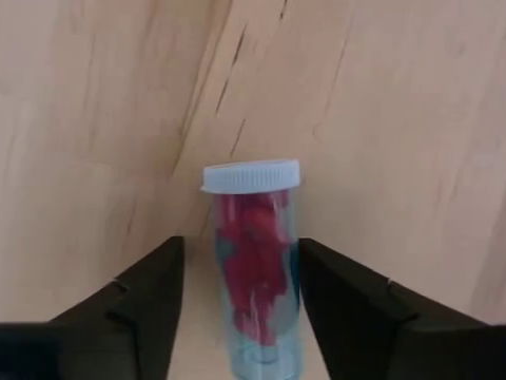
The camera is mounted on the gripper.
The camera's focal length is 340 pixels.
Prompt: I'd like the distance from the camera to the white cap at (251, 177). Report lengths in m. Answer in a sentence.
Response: From where the picture was taken, the white cap at (251, 177) is about 0.081 m away.

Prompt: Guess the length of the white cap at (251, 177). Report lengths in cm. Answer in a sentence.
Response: Measured along its longest side, the white cap at (251, 177) is about 2.4 cm.

